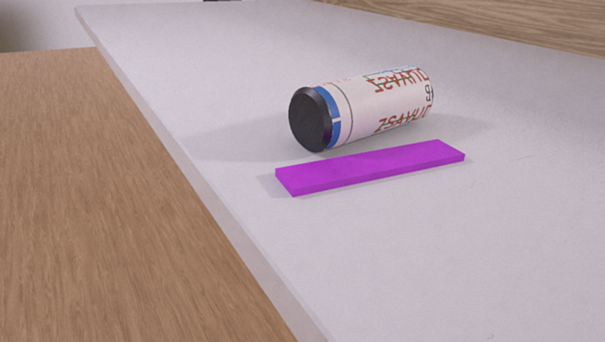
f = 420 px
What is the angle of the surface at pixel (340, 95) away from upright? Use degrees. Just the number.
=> 54
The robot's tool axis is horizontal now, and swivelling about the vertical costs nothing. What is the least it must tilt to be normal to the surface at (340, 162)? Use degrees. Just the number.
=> 90
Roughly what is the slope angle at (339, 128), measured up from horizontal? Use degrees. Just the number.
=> 90
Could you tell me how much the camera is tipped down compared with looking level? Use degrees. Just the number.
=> 28
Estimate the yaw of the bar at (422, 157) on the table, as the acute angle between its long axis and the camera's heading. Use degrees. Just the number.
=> 65
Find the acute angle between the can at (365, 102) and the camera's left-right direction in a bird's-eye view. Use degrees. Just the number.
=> 39
